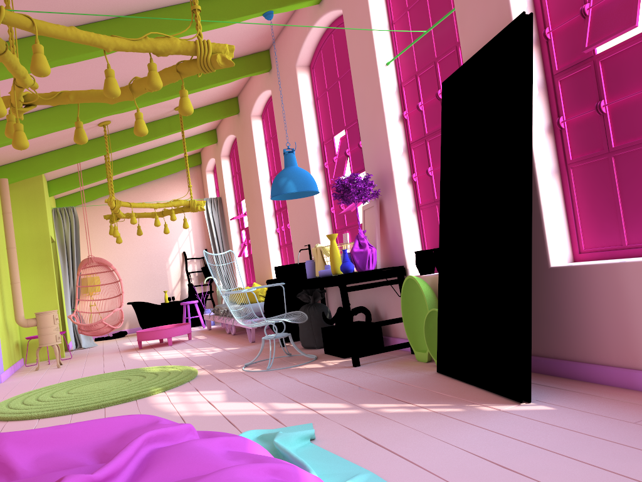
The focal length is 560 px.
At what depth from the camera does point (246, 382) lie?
4855 millimetres

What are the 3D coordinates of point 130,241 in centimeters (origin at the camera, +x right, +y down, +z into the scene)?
(-449, -13, 1306)

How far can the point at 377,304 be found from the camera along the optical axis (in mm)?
5816

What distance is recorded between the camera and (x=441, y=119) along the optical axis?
4.78m

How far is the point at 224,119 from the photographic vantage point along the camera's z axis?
11.0 metres

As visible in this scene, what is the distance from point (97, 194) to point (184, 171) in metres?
2.11

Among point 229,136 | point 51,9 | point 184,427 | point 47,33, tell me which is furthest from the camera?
point 229,136

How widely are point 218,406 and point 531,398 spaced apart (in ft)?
7.17

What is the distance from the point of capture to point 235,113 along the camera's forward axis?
391 inches

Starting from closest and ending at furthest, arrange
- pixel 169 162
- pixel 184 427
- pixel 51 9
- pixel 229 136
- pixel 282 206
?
pixel 184 427 → pixel 51 9 → pixel 282 206 → pixel 229 136 → pixel 169 162

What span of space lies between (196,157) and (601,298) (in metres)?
11.7

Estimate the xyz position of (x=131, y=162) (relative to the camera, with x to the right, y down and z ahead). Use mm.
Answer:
(-3787, -1687, 11103)

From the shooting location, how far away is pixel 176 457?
1.68 m

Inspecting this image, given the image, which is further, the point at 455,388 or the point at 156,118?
the point at 156,118

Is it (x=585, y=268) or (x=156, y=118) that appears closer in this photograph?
(x=585, y=268)

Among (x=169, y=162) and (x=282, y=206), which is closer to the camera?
(x=282, y=206)

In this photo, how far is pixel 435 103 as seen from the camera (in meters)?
4.83

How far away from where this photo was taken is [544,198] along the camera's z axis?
140 inches

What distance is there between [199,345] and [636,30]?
744cm

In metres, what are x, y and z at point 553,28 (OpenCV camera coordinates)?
(1.49, -1.40, 3.56)

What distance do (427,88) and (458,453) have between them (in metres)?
3.38

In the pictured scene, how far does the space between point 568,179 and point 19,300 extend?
24.5 ft

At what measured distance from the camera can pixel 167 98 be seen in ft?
24.6
